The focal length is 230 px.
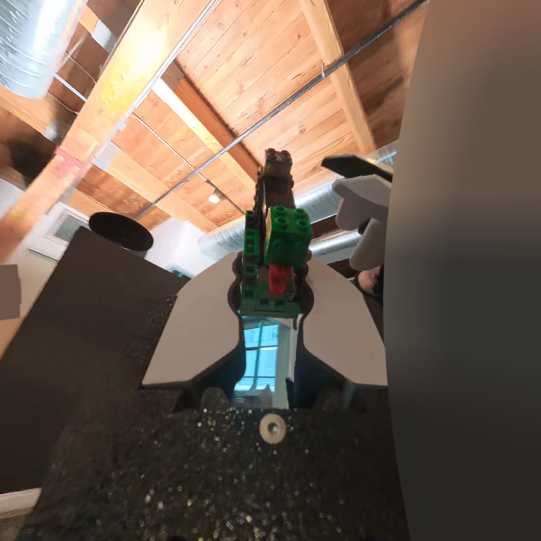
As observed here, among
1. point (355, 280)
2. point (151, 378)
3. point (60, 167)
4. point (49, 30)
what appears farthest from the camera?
point (60, 167)

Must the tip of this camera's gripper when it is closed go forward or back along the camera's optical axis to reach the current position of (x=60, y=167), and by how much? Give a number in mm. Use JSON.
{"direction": "forward", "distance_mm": 2045}

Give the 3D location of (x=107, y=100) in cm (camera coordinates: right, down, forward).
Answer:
(-127.3, -132.8, 177.0)

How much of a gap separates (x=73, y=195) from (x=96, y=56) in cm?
202.3

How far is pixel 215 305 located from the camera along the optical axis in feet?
0.29

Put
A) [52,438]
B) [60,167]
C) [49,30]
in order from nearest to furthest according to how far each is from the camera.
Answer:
[52,438], [49,30], [60,167]

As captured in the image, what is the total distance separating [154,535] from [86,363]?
18.74 inches

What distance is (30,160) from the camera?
2686 mm

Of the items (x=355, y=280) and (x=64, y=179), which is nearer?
(x=355, y=280)

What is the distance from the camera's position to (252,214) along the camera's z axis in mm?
157

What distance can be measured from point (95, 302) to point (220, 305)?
49.1 cm

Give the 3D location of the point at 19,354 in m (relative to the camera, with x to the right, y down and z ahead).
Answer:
(-0.366, 0.122, 0.330)

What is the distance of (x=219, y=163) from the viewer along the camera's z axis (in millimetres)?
2813

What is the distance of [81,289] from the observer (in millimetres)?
441

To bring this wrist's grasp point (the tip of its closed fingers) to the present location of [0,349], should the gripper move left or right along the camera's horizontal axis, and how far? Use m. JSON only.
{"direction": "left", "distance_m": 0.381}

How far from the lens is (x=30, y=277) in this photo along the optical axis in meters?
2.81

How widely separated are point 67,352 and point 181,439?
1.533 feet

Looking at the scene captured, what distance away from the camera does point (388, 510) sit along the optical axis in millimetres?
39

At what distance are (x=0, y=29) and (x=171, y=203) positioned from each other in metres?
1.98

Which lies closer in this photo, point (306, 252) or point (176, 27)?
point (306, 252)

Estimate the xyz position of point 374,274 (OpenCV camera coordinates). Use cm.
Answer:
(8.0, 0.3, 17.3)

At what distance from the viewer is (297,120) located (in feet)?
7.60

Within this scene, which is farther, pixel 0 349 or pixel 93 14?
pixel 93 14

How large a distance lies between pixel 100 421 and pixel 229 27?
102.50 inches

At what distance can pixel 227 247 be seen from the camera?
10.588ft

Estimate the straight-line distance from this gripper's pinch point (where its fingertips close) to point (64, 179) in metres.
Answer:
2.98

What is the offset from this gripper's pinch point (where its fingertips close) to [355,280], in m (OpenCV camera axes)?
(0.072, 0.018, 0.049)
